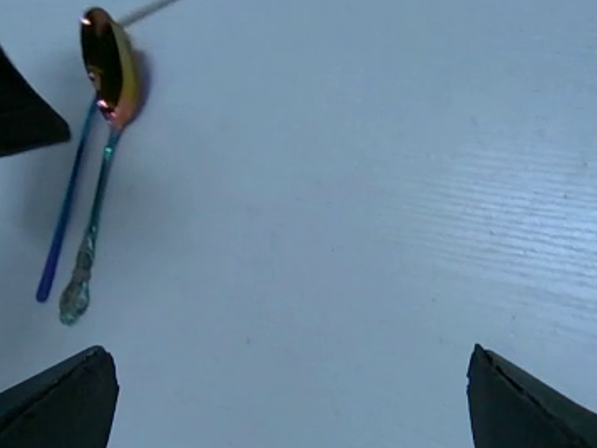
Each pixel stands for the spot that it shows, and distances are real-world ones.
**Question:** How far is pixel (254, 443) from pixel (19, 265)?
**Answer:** 24.2 cm

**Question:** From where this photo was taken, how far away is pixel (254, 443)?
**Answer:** 35.7 cm

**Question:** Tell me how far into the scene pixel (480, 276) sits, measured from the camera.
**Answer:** 31.9 cm

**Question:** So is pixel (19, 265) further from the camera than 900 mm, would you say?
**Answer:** no

